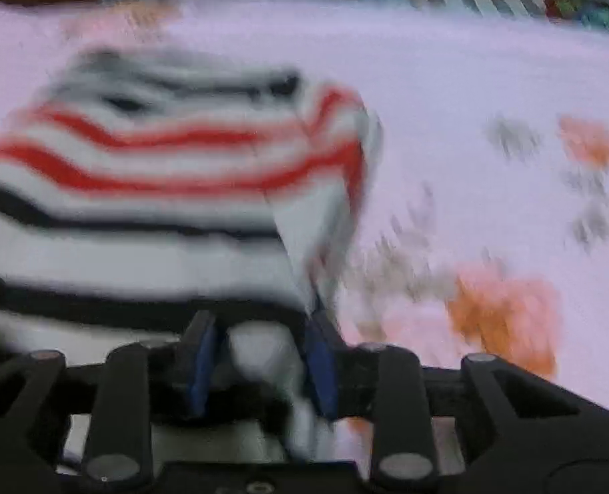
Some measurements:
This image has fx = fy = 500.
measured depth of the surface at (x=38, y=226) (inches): 8.0
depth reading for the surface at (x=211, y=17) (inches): 18.1
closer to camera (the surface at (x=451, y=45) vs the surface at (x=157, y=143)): surface at (x=157, y=143)
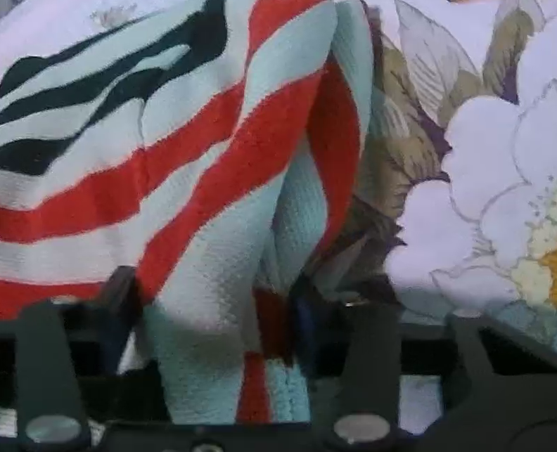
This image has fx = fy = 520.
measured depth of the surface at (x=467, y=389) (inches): 2.8
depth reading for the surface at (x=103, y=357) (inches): 3.7
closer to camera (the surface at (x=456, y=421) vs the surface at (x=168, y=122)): surface at (x=456, y=421)
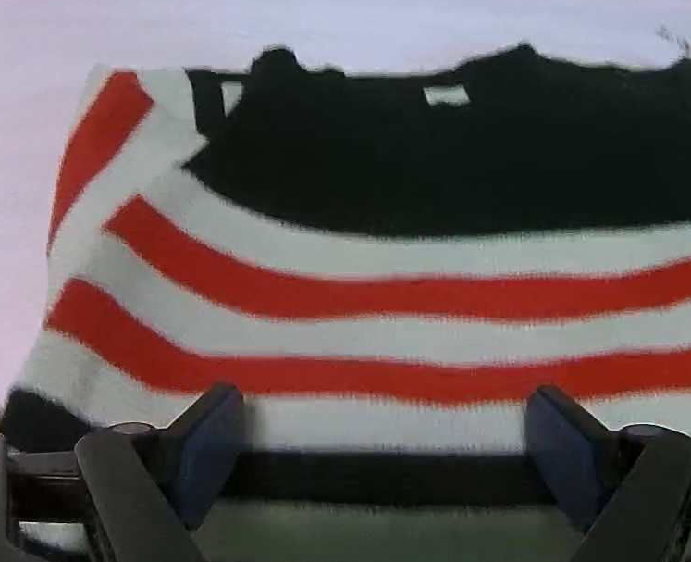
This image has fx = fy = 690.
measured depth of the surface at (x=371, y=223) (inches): 9.4
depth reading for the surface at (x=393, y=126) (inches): 10.9
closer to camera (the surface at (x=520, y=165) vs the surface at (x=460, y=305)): surface at (x=460, y=305)
